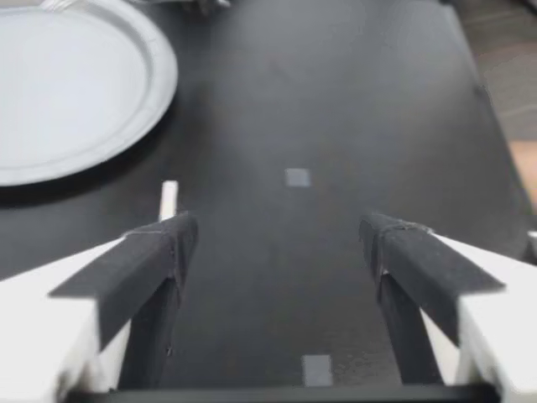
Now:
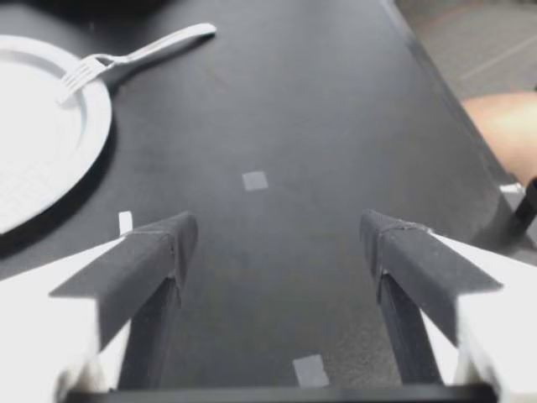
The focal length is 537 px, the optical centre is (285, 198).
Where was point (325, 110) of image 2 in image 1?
[377, 125]
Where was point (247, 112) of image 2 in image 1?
[303, 111]
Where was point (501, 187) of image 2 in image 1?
[529, 231]
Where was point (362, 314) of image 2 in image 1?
[375, 326]
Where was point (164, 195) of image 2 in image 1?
[211, 174]
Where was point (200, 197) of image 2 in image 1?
[244, 183]
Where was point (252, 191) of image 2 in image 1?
[292, 186]
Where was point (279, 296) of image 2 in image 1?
[301, 293]
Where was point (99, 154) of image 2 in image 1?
[155, 124]
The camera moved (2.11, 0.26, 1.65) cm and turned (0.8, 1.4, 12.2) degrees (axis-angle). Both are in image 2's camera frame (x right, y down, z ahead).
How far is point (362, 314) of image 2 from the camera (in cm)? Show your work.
In image 1: (375, 326)
Lens distortion: small
Without the rotation = (375, 326) rotated by (-0.8, -1.4, -12.2) degrees = (388, 313)
Parallax in x = 388 - 362 = 26 px
Pixels from centre = 388 - 285 = 103 px
Depth = (focal length * move right - pixels from centre * move ahead) / parallax = (537 * 2.11 - 103 * 1.65) / 26 = (1133.07 - 169.95) / 26 = 963.12 / 26 = 37.0 cm
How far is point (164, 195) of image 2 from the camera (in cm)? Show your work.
In image 1: (211, 174)
Lens distortion: small
Without the rotation = (211, 174) rotated by (-0.8, -1.4, -12.2) degrees = (195, 199)
Parallax in x = 195 - 164 = 31 px
Pixels from centre = 195 - 285 = -90 px
Depth = (focal length * move right - pixels from centre * move ahead) / parallax = (537 * 2.11 - (-90) * 1.65) / 31 = (1133.07 - (-148.5)) / 31 = 1281.57 / 31 = 41.3 cm
